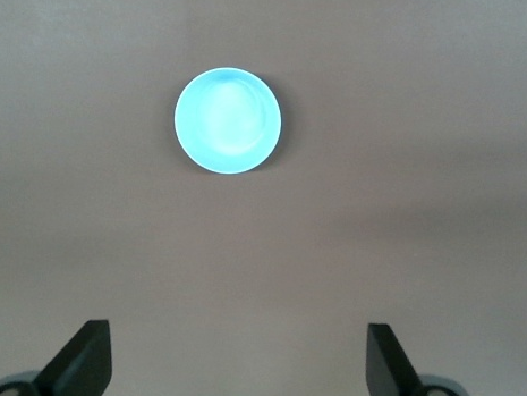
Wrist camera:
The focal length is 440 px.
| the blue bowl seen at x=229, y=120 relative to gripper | Left: 0.037 meters, then up: 0.080 meters, then forward: 0.384 meters |
